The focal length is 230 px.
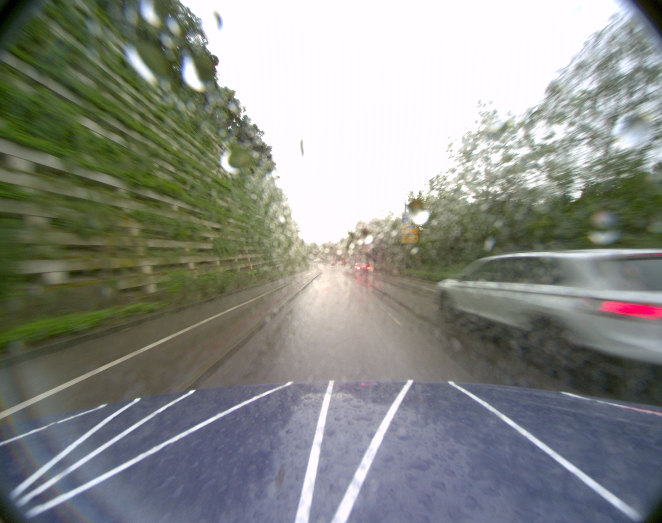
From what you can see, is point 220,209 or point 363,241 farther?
point 363,241

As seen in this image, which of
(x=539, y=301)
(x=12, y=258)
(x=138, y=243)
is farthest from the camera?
(x=138, y=243)

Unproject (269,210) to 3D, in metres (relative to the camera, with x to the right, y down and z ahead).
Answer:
(-7.40, -6.27, 27.45)

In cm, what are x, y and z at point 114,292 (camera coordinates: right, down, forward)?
(-561, 74, 598)

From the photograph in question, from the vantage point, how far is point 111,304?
5.88 m

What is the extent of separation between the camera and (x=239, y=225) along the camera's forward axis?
604 inches

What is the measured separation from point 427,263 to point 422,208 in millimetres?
7171

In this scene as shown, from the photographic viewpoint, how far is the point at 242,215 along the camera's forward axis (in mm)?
18218

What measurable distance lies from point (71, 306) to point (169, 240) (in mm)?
4191

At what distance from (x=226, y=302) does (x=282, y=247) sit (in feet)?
58.4

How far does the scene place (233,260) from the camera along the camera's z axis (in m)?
14.1

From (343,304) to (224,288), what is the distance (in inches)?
197

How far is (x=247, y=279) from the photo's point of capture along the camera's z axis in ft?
44.4

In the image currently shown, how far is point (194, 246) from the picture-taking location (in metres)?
10.0

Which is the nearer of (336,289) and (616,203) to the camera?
(616,203)

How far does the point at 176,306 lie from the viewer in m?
7.12

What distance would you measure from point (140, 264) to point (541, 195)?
14.4 metres

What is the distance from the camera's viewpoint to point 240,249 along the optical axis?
15439 millimetres

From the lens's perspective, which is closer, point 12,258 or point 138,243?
point 12,258

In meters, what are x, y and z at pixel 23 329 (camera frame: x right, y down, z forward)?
(-5.51, 1.16, 4.14)

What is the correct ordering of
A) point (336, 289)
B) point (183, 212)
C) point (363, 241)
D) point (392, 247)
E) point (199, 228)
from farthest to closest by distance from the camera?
1. point (363, 241)
2. point (392, 247)
3. point (336, 289)
4. point (199, 228)
5. point (183, 212)

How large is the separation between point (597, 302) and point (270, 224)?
2749 centimetres

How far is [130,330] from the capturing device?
5042 millimetres
